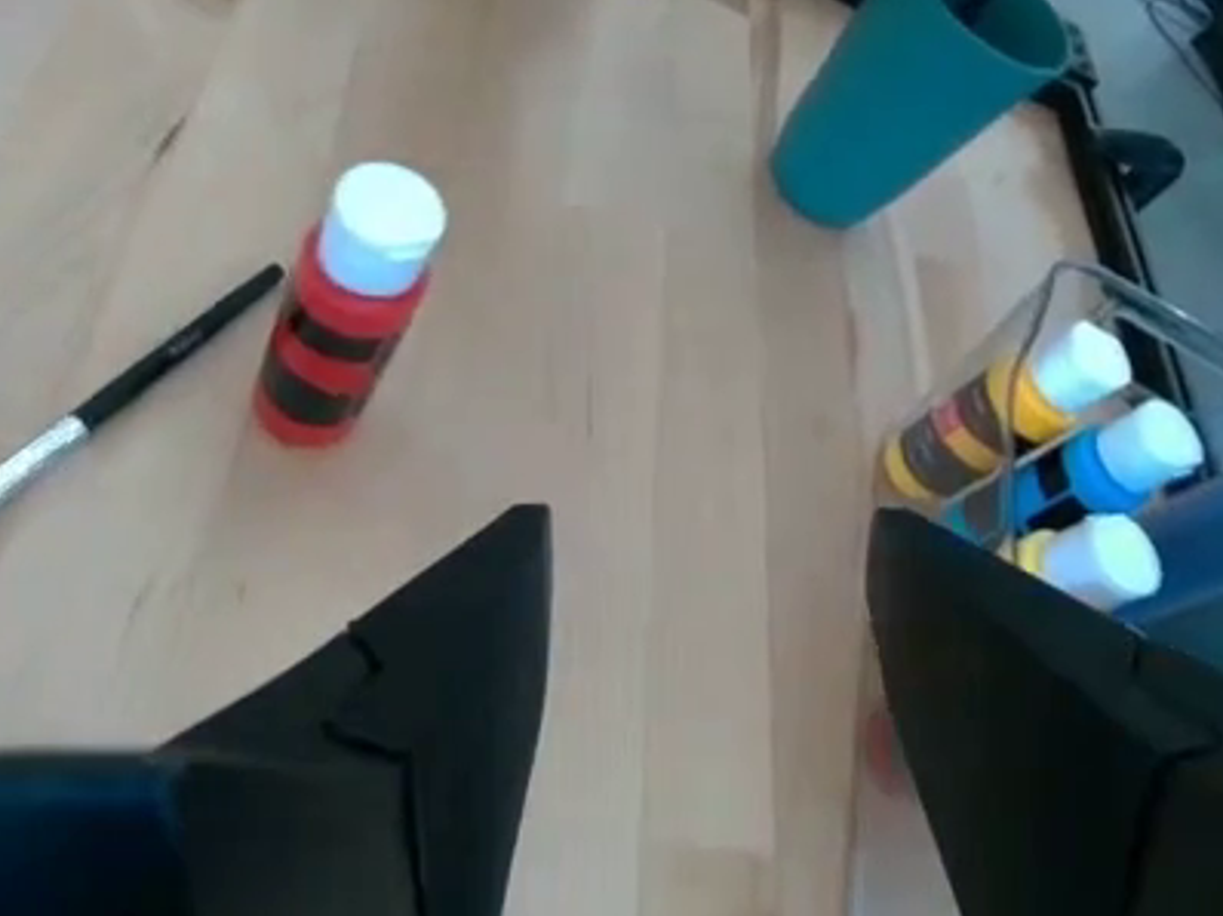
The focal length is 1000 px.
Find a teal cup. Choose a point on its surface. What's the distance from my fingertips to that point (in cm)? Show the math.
Where the fingertips would meet: at (725, 549), depth ≈ 10.9 cm
Teal cup: at (908, 81), depth ≈ 40.9 cm
Ahead = object depth − fingertip depth = 40.9 − 10.9 = 30.0 cm
Right of the fingertips ≈ 10.4 cm
Down from the fingertips ≈ -14.1 cm
Distance = √(ahead² + right² + down²) = √(30.0² + 10.4² + (-14.1)²) = 34.7 cm
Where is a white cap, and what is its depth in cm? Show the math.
Pixel: (385, 225)
Edge pixels: (359, 292), (403, 168)
Span in the image = √((403 − 359)² + (292 − 168)²) = 132 px
Actual span ≈ 3.3 cm
Distance = focal length × actual span / span in the image = 1000 × 3.3 / 132 = 25.0 cm
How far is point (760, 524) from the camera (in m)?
0.373
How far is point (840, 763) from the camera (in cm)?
33.6
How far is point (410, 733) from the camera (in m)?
0.060
